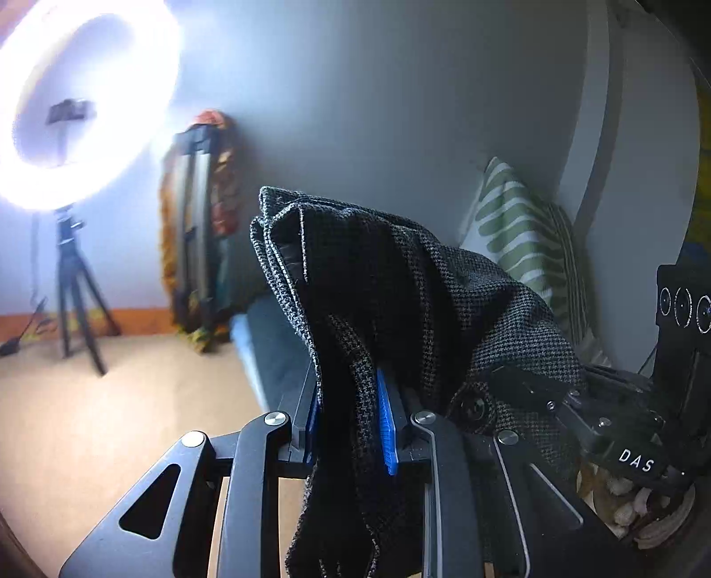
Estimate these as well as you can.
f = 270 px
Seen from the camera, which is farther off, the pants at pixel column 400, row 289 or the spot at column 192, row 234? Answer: The spot at column 192, row 234.
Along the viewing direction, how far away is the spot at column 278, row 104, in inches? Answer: Approximately 12 in.
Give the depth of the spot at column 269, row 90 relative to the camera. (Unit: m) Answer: Approximately 0.27 m.
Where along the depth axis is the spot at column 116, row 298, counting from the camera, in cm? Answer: Approximately 30 cm.
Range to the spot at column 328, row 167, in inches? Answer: Approximately 15 in.
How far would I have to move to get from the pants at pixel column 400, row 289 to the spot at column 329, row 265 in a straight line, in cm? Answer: Approximately 3 cm.
